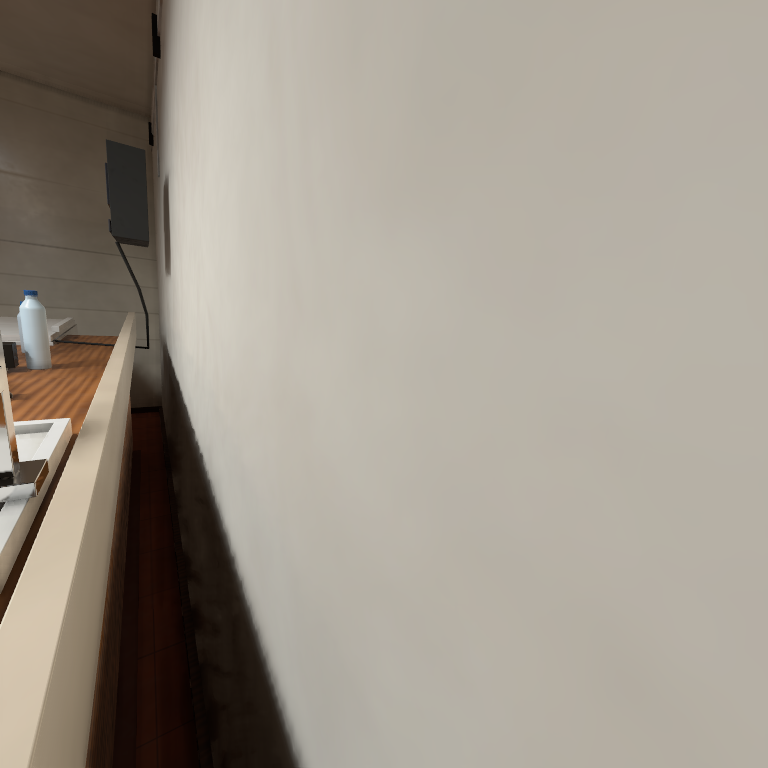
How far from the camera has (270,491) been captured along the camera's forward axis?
0.385m

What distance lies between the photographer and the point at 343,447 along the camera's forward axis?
0.234 metres

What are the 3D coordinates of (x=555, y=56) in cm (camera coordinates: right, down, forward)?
(5.2, -9.9, 10.6)

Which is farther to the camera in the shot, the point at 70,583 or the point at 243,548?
the point at 243,548

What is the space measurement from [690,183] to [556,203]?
0.033m

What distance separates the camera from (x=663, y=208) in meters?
0.086

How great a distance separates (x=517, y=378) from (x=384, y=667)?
7.47 inches

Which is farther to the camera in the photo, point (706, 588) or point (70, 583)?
point (70, 583)

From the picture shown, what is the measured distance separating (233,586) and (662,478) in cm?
68.7

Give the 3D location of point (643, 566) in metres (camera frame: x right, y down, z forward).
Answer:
(0.068, 0.048, 0.092)

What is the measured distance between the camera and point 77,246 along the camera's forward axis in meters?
2.985

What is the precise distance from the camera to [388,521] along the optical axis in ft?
0.631

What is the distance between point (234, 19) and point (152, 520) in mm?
2299

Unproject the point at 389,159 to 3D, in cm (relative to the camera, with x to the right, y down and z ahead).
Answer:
(0.3, -11.4, 17.8)

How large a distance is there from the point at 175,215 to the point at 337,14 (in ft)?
4.480

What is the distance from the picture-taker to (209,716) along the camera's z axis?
1.005m

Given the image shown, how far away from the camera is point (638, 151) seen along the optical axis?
3.52 inches

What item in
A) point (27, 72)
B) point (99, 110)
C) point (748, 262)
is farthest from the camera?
point (99, 110)

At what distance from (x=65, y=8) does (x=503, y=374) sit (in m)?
3.156

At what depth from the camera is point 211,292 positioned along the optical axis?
26.35 inches

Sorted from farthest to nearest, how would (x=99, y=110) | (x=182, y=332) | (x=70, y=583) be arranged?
(x=99, y=110)
(x=182, y=332)
(x=70, y=583)

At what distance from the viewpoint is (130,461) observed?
235.3 centimetres

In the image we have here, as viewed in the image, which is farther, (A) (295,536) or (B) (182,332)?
(B) (182,332)
